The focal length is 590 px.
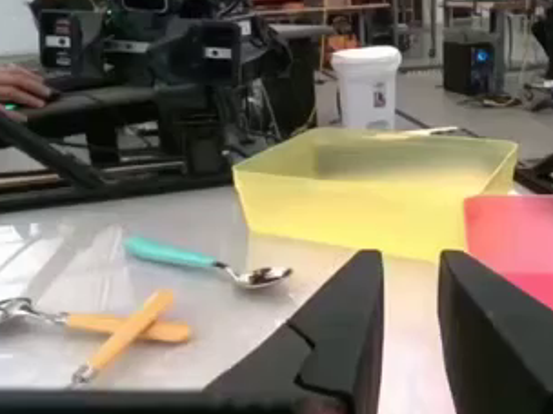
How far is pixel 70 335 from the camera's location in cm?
45.9

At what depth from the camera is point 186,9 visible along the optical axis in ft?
2.082

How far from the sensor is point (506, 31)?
5.047 meters

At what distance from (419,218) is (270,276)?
0.454ft

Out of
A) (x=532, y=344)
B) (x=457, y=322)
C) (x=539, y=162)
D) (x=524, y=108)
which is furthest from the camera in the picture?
(x=524, y=108)

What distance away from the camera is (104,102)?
3.559 feet

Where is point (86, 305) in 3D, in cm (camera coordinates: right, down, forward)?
(-14.8, 7.8, 49.7)

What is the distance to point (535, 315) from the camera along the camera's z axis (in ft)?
0.244

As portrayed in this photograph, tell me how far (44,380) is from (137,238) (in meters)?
0.197

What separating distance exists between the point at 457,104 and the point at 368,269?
16.217ft

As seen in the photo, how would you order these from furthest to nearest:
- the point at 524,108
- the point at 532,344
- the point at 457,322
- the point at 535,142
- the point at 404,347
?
1. the point at 524,108
2. the point at 535,142
3. the point at 404,347
4. the point at 457,322
5. the point at 532,344

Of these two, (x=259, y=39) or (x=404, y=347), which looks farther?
(x=259, y=39)

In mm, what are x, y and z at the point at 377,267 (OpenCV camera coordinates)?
(17, 10, 95)

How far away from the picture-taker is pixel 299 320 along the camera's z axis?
0.077 meters

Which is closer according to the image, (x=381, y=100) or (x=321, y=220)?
(x=321, y=220)

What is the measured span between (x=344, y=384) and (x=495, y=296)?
0.103 feet

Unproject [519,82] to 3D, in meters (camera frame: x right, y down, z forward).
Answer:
(2.154, -1.102, 4.939)

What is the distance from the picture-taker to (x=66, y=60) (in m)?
0.609

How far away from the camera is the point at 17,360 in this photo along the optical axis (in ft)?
1.429

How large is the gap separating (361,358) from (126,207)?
67.4cm

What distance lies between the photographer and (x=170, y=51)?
1.893ft

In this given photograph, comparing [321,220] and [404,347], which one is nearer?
[404,347]

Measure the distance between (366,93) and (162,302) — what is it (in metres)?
3.571
